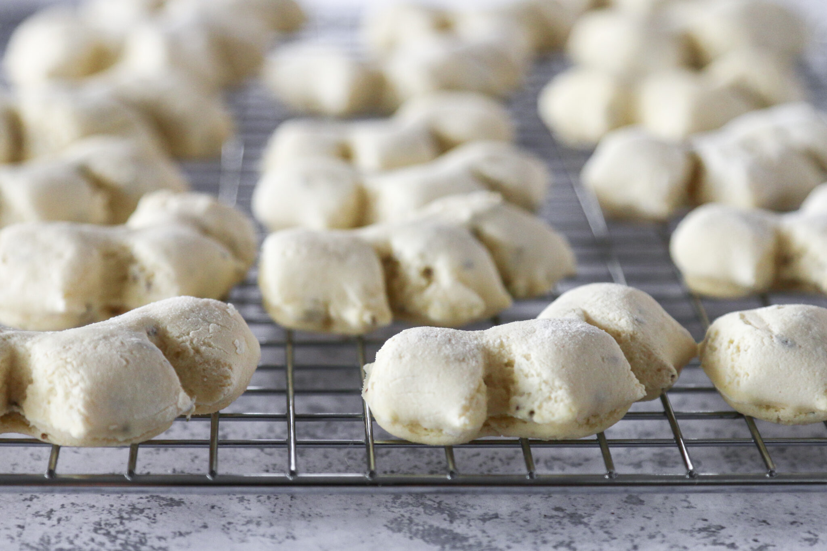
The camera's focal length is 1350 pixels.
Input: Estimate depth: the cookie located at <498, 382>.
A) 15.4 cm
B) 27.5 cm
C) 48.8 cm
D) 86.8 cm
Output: B
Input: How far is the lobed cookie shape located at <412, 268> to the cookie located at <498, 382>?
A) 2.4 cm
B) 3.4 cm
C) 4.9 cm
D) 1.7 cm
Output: C
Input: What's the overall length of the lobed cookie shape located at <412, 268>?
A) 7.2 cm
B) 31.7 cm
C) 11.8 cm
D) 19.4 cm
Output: A
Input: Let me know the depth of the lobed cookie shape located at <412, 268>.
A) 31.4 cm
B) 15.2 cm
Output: A
